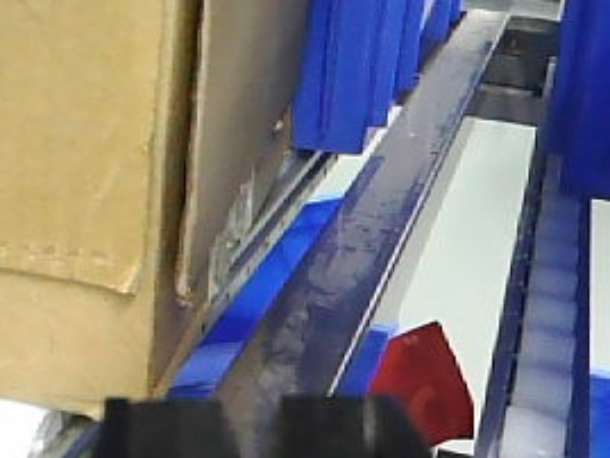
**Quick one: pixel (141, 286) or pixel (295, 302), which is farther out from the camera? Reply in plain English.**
Probably pixel (295, 302).

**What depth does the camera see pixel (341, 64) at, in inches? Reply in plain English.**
Approximately 25.6 in.

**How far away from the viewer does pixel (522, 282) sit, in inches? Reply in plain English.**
Roughly 23.6 in from the viewpoint.

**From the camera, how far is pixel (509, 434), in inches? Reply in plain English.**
Approximately 17.4 in.

